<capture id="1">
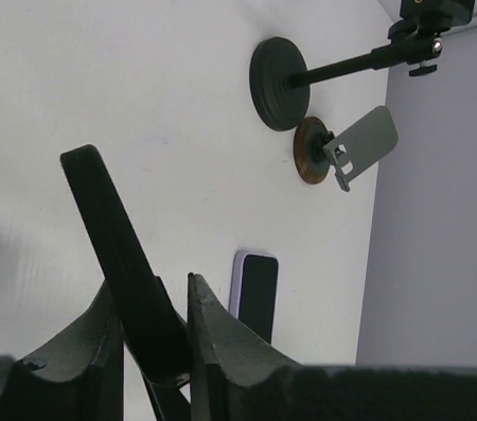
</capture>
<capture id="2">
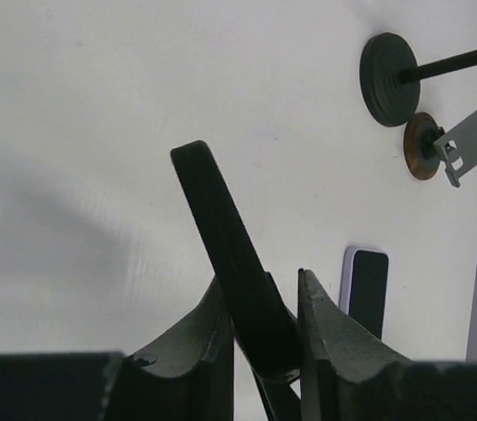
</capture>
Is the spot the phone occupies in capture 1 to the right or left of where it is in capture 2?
Left.
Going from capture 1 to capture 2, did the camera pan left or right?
Left.
